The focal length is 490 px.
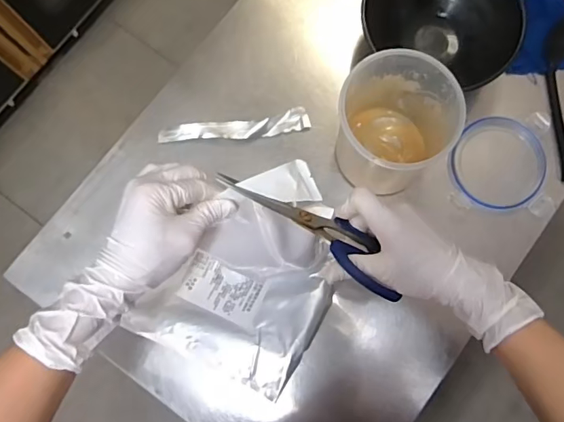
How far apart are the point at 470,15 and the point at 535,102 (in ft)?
0.487

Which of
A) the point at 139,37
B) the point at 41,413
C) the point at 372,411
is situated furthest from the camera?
the point at 139,37

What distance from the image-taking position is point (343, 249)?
1.366 feet

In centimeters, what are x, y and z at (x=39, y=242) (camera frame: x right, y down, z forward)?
(-29.7, 4.1, 62.4)

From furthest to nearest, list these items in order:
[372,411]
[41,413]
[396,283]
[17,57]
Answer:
1. [17,57]
2. [372,411]
3. [396,283]
4. [41,413]

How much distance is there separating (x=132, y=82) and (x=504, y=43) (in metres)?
1.257

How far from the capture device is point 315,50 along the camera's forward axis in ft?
2.138

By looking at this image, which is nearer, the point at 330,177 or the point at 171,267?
the point at 171,267

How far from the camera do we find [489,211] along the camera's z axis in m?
0.602

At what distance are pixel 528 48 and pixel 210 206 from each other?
1.653 feet

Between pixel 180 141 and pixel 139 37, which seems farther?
pixel 139 37

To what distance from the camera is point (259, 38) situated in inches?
25.92

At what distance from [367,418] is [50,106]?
4.593 feet

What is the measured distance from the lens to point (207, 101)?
64.8 cm

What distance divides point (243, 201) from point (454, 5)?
39.1 centimetres

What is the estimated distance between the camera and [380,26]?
630mm

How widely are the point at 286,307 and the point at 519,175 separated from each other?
0.345 m

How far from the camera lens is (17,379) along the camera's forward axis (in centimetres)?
34.2

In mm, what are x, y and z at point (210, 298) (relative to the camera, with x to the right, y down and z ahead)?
(-86, 107, 592)

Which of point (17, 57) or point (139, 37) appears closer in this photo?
point (17, 57)

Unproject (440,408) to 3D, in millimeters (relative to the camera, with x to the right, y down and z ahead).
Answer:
(452, 563, 1323)

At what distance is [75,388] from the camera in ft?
4.760

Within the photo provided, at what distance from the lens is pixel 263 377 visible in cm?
55.4
